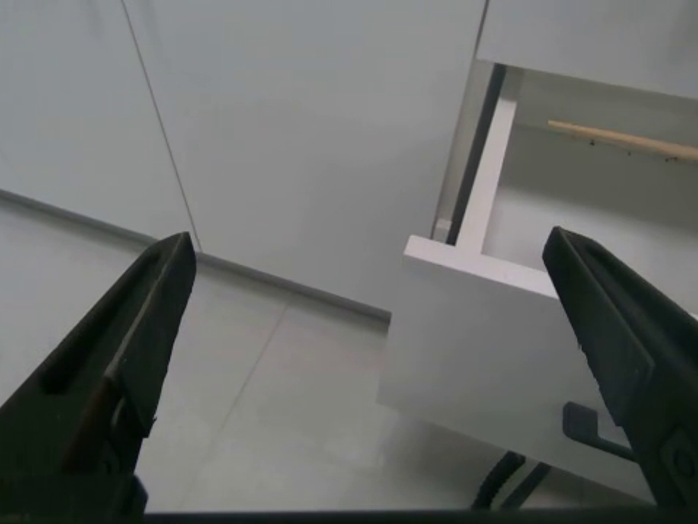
Input: Guess how far the drawer seen at [512, 335] is from the lens.
Output: 11.9in
Input: Check: the spot at [402, 58] nearer than 10in to camera?
Output: no
Input: What depth would a depth sensor at the camera report for the spot at [393, 64]?
Output: 18.3in
Input: I want to know how far the spot at [695, 77] is from the drawer seen at [512, 335].
Output: 10.9in
Input: Distance from the spot at [402, 58] to the spot at [519, 389]?
Output: 12.4in
